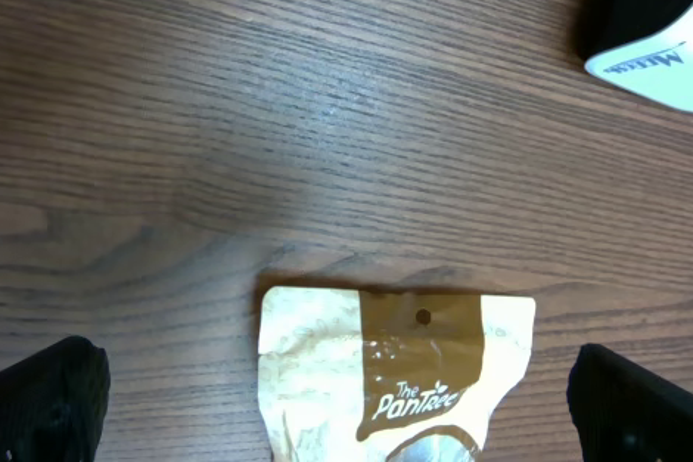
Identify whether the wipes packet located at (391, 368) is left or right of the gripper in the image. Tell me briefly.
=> Right, that's it.
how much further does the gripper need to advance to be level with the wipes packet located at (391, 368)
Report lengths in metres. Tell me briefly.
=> Roughly 0.082 meters ahead of the tips.
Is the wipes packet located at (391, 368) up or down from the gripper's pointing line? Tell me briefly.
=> The gripper should go down.
